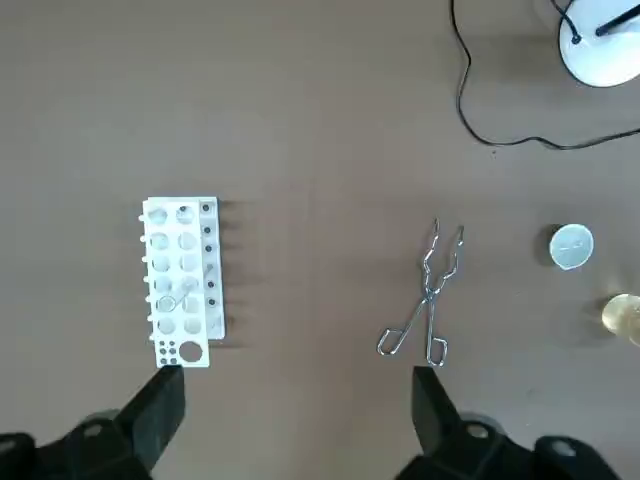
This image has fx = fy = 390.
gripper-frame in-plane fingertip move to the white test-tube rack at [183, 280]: left by 0.173 metres, down by 0.036 metres
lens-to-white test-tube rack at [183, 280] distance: 0.492 metres
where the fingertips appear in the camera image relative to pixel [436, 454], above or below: above
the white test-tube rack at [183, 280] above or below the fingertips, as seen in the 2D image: above
